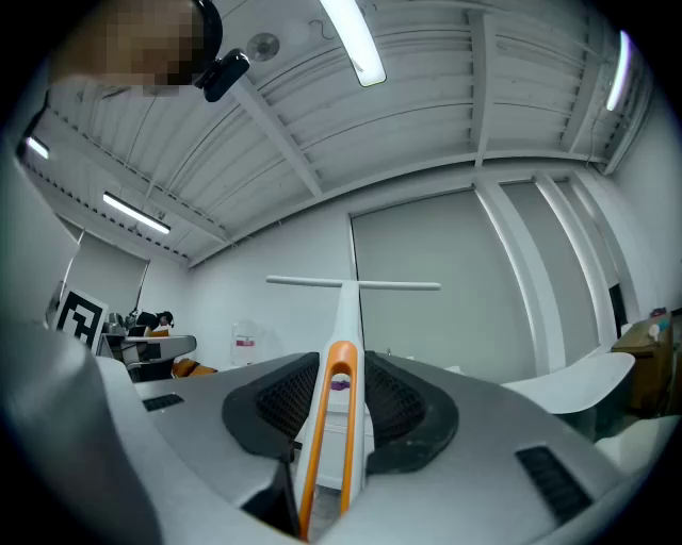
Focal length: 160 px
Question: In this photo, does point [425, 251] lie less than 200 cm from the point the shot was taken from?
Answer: yes

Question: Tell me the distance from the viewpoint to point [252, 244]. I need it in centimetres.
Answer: About 227.2 cm from the camera.

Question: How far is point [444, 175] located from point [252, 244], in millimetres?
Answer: It comes to 2704 mm.

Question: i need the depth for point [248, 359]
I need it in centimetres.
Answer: That's 132.8 cm.

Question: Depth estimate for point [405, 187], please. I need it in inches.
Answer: It's about 60.3 in away.

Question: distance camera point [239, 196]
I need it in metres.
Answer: I'd say 1.773 m.

